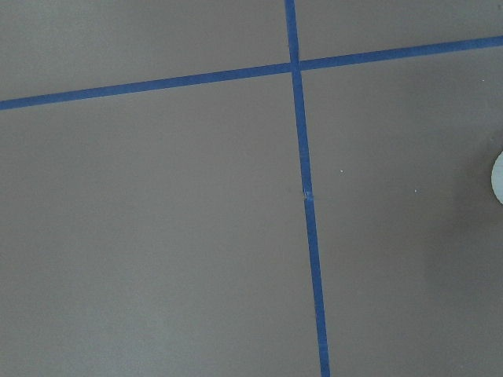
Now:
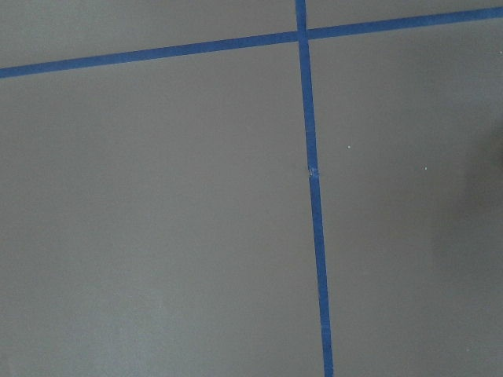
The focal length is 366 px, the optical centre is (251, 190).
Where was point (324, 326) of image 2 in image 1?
[321, 345]
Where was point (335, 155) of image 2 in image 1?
[328, 178]
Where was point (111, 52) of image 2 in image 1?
[114, 83]
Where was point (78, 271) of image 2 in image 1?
[82, 293]
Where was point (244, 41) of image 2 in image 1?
[240, 72]
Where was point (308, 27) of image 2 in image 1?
[300, 59]
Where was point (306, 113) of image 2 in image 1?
[300, 139]
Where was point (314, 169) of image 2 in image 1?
[309, 192]
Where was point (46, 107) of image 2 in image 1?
[52, 136]
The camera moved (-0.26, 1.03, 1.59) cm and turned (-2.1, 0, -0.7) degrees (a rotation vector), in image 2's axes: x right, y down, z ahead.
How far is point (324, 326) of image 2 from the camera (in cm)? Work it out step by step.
In image 1: (321, 345)
Lens distortion: small
With the camera's turn undone = (321, 345) rotated by (2.1, 0, 0.7) degrees = (318, 330)
Shift in x = 318 − 324 = -6 px, too small to triangulate
Depth by eye ≈ 39.4 cm
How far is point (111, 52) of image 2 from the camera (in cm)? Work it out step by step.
In image 1: (114, 83)
Lens distortion: small
With the camera's turn undone = (114, 83) rotated by (2.1, 0, 0.7) degrees = (114, 67)
Shift in y = 67 − 52 = 15 px
Pixels from centre = 67 − 190 = -123 px
Depth = (focal length × move down − pixels from centre × move ahead) ÷ shift = (366 × 1.03 − (-123) × 1.59) ÷ 15 = (376.98 − (-195.57)) ÷ 15 = 572.55 ÷ 15 = 38.2 cm
